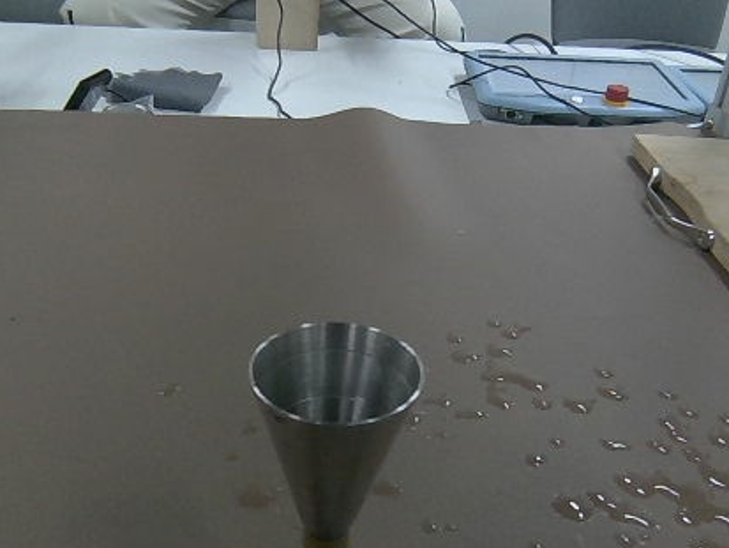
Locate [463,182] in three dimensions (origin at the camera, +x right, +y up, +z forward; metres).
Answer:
(0.075, 0.069, 0.626)

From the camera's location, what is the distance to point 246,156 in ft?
2.112

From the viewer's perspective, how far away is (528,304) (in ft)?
1.571

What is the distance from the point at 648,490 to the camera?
1.146ft

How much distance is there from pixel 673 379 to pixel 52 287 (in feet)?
1.122

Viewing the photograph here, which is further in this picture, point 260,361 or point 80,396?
point 80,396

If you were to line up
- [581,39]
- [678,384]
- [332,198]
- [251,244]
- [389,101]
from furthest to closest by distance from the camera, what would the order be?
[581,39] → [389,101] → [332,198] → [251,244] → [678,384]

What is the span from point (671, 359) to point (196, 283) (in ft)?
0.881

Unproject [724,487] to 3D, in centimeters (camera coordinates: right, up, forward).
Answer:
(16.0, -9.4, 35.4)

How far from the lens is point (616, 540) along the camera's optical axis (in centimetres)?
32.4

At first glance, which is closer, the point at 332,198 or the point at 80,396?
the point at 80,396

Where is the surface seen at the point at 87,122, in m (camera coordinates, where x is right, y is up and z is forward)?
(-0.225, 0.122, 0.685)

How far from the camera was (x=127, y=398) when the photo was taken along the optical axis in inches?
15.15

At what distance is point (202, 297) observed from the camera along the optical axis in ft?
1.519

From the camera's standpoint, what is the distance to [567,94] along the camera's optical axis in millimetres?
1073

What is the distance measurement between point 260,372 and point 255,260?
0.932 ft

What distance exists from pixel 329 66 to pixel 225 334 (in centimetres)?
86.2

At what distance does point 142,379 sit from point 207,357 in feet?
0.113

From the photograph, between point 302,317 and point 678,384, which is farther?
point 302,317

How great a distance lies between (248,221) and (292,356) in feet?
1.057

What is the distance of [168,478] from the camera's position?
341 millimetres

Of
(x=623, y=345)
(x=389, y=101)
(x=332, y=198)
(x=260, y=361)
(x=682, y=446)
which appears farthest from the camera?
(x=389, y=101)

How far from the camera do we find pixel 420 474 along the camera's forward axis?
35.1cm
